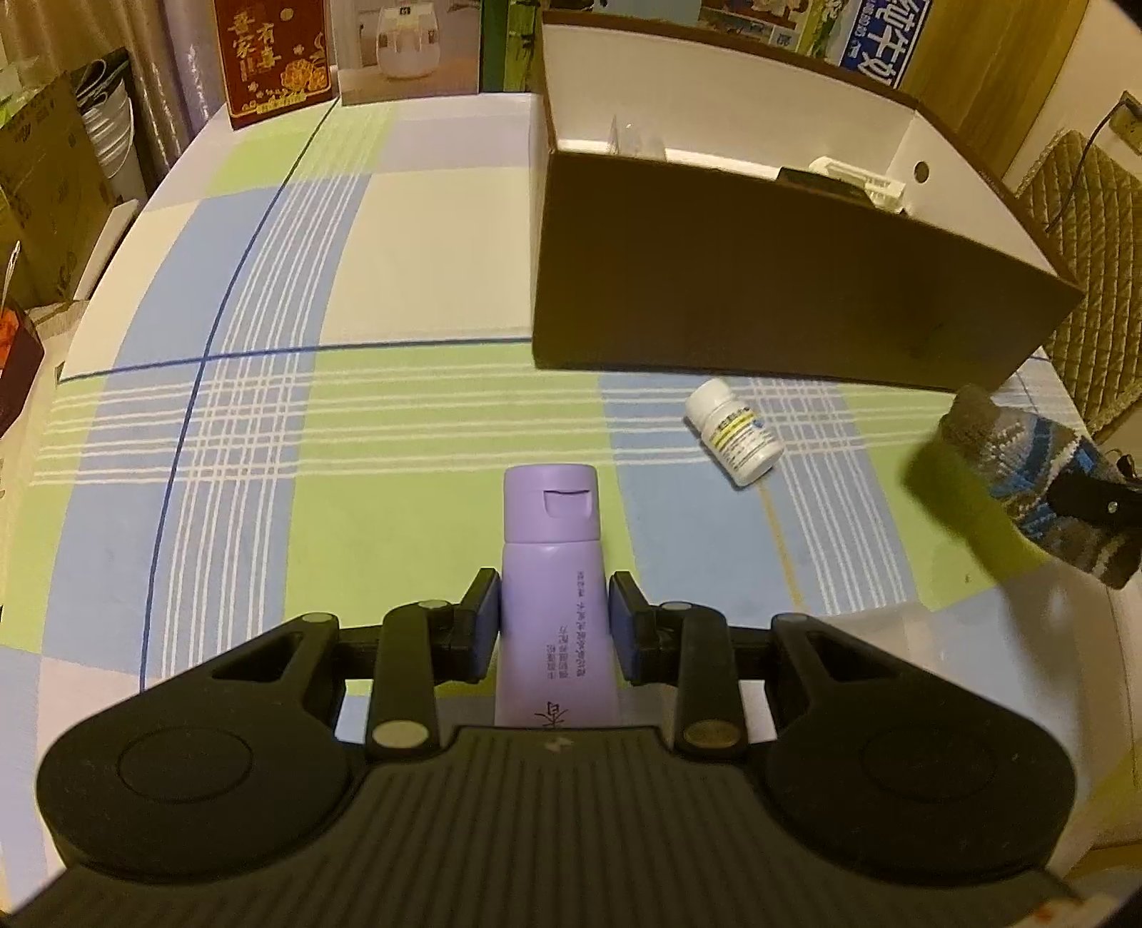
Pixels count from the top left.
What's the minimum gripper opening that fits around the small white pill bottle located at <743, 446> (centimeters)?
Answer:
Close to 2.7cm.
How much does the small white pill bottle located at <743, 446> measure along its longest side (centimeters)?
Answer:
Best guess, 5.0cm.
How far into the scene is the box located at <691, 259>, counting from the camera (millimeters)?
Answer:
About 206mm.
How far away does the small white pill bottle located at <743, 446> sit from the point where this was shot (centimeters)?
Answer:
The camera is 22.8cm from the small white pill bottle located at <743, 446>.
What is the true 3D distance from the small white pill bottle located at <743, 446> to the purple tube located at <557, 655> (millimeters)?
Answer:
Estimated: 141mm.
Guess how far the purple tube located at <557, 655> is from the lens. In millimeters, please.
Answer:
Maybe 129mm.
